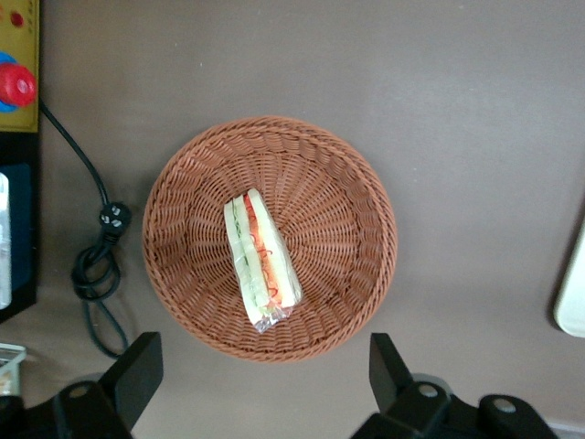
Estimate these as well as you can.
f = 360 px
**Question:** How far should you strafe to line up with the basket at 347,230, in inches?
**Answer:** right: 3 inches

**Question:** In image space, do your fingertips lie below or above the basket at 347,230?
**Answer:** below

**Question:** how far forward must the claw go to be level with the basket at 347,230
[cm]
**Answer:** 28 centimetres

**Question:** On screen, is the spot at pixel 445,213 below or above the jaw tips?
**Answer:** above

